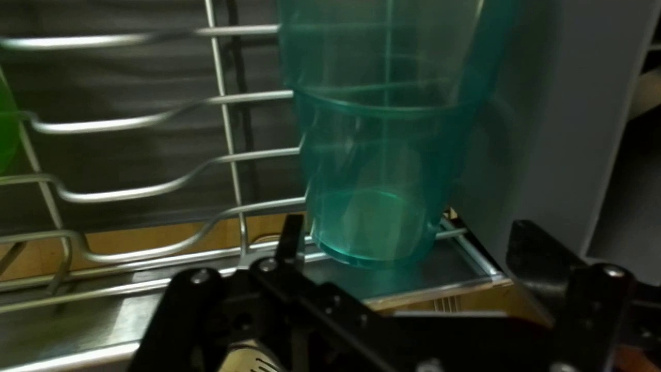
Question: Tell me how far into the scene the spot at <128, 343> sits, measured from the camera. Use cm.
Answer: 15.0 cm

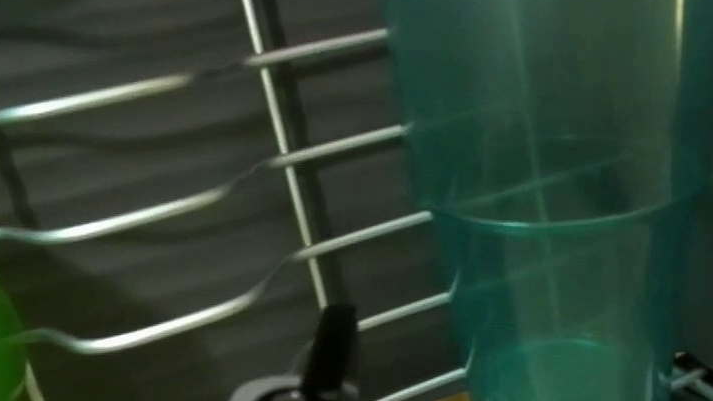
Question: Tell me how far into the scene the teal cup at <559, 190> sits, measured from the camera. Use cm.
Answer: 18.3 cm

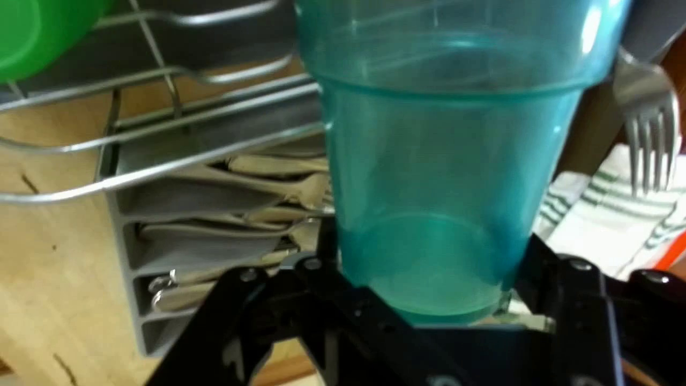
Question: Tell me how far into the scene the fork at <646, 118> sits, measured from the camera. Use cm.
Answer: 19.4 cm

